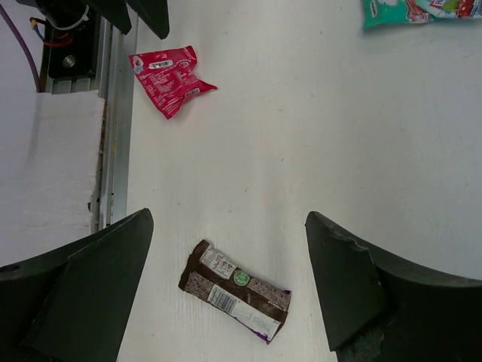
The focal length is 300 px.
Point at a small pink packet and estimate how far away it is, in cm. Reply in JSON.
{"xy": [168, 79], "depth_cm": 38.2}
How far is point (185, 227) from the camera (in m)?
0.361
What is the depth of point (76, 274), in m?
0.082
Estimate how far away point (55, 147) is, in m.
0.407
